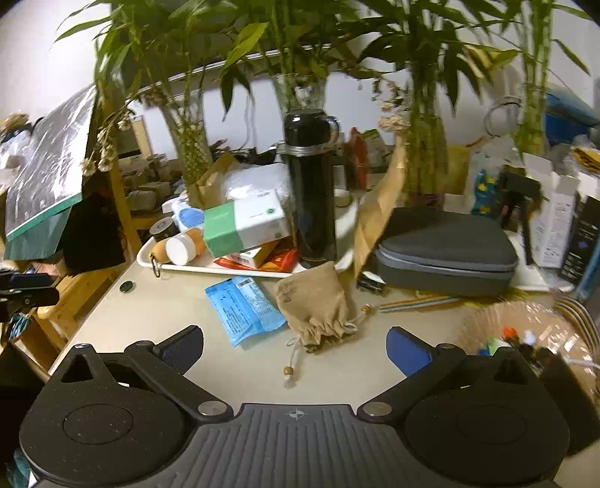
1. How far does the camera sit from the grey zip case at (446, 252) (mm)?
approximately 332 mm
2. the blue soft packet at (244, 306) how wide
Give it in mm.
approximately 74 mm
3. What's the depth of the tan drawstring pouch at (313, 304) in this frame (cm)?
approximately 39.1 cm
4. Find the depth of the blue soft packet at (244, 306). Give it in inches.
approximately 15.5 in
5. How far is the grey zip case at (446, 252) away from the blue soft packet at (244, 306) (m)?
approximately 0.288 m
